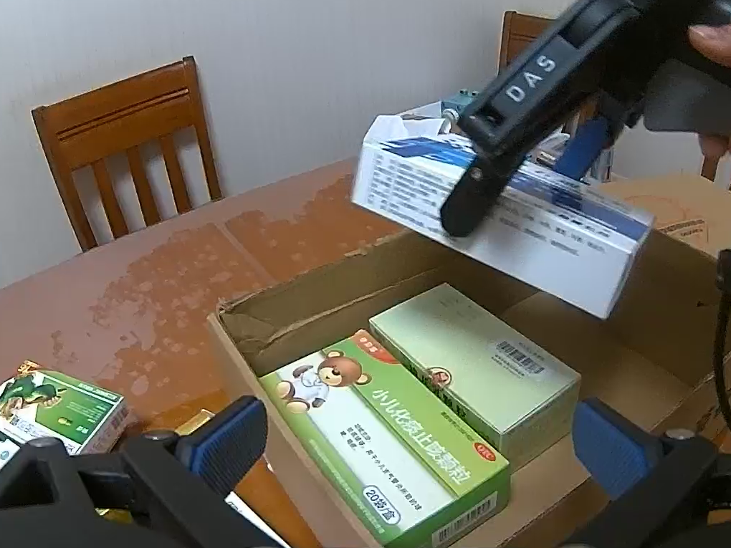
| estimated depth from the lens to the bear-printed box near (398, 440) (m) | 0.285 |
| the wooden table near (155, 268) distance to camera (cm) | 54.8 |
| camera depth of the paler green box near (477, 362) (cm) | 32.7 |
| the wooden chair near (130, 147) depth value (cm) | 99.4 |
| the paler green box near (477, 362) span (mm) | 142 |
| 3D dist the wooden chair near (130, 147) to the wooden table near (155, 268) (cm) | 61.2 |
